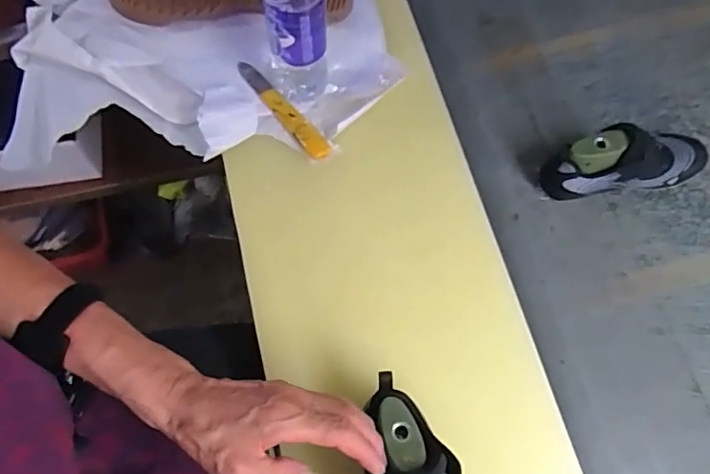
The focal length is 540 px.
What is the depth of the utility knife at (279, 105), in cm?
60.1
